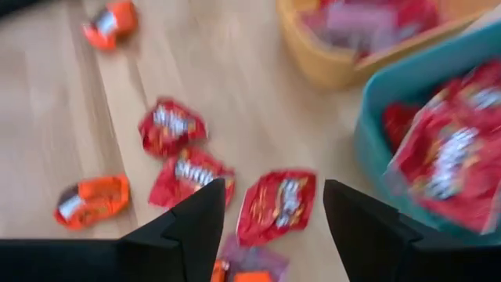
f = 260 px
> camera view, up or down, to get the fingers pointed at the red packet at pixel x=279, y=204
down
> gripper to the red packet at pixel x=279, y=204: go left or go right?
right
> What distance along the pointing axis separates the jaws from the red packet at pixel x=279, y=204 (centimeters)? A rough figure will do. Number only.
10
